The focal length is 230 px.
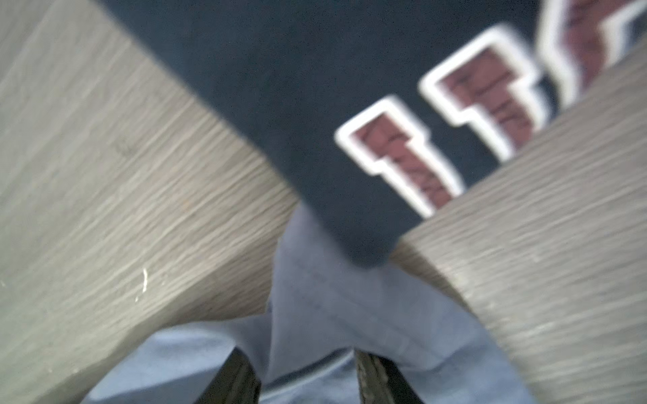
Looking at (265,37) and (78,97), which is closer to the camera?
(265,37)

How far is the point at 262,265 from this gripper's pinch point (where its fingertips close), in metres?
0.035

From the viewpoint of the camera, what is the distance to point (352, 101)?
6.5 cm

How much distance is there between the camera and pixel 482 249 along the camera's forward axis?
7.7cm

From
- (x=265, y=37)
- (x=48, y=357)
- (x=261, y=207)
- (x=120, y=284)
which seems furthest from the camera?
(x=48, y=357)

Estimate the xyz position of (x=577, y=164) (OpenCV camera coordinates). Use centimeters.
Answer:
(7.7, -1.0, 6.7)

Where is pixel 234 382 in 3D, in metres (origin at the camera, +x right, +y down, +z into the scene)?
(-0.023, 0.047, 0.063)

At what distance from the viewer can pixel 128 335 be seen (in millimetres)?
122

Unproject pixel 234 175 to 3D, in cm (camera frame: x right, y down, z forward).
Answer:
(-3.2, -1.0, 9.0)

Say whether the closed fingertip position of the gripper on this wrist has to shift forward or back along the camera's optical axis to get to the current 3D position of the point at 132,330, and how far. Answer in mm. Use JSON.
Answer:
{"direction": "forward", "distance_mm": 25}

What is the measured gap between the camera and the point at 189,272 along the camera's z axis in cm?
10.5

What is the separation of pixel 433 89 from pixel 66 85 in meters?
0.143

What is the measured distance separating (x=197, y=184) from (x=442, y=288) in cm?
10.3

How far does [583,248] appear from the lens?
7.1cm

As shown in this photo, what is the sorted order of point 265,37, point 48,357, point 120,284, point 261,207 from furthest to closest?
point 48,357 > point 120,284 > point 261,207 > point 265,37

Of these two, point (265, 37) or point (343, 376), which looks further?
point (343, 376)

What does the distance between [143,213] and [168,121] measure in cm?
4.2

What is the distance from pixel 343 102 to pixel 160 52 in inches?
2.68

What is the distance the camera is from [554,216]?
0.233 feet

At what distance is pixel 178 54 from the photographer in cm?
7.7

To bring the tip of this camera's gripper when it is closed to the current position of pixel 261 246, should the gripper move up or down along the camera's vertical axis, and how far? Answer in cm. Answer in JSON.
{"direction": "up", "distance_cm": 3.3}

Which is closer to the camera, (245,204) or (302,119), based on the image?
(302,119)

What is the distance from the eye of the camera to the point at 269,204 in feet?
0.293

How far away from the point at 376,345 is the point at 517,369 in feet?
0.184

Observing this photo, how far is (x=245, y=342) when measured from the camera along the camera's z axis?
0.260 feet

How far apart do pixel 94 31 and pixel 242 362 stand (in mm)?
127

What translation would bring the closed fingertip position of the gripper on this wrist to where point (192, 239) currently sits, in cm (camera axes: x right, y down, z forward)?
(-5.5, -3.5, 0.5)
